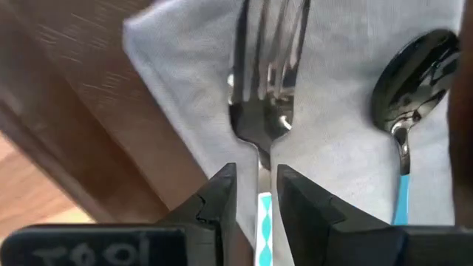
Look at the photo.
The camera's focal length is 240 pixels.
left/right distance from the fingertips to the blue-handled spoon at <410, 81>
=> Right: 2.4 inches.
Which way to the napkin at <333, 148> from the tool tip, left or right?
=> Right.
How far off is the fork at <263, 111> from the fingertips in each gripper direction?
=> Right: 0.0 inches, then up: 1.2 inches, then forward: 0.2 inches.
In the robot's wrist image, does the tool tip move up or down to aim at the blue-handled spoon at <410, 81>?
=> Up.
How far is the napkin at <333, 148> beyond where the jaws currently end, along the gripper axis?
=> 0.5 inches.
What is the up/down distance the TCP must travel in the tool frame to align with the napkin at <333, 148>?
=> Up: 0.3 inches.
